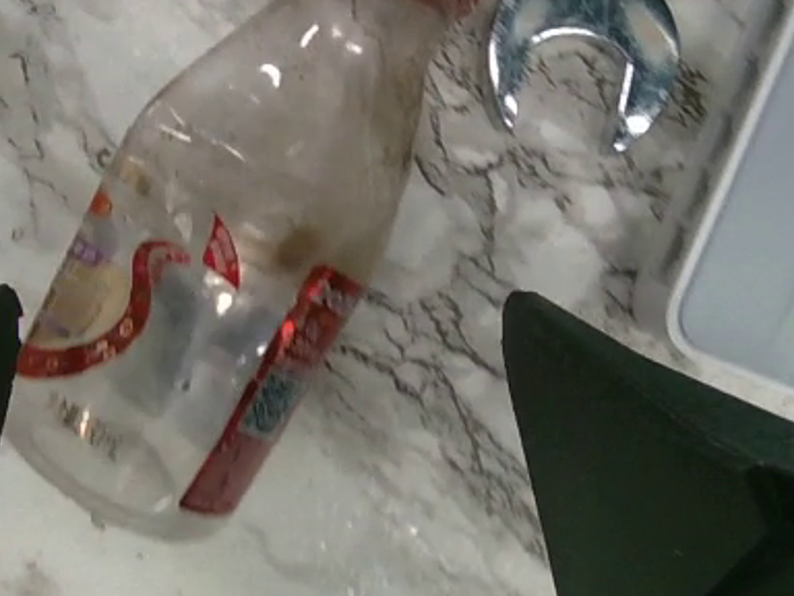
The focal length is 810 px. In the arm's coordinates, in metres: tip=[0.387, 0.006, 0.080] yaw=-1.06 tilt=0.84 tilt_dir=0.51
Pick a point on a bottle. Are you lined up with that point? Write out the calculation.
Bottle: at (222, 257)
Going straight down, the gripper lands at: (262, 299)
Gap right in the picture ≈ -0.009 m
Gap up in the picture ≈ 0.007 m
Picture right, in the arm's axes = (cos(yaw), sin(yaw)) = (cos(-1.06), sin(-1.06)) = (0.489, -0.872)
Picture up, in the arm's axes = (-sin(yaw), cos(yaw)) = (0.872, 0.489)
Move = gap right × picture right + gap up × picture up = -0.009 × (0.489, -0.872) + 0.007 × (0.872, 0.489) = (0.002, 0.011) m
Target = tip + move = (0.387, 0.006) + (0.002, 0.011) = (0.389, 0.017) m
Distance to move = √(0.002² + 0.011²) = 0.011 m
Lined up (within 0.02 m)? 0.011 < 0.02, so yes
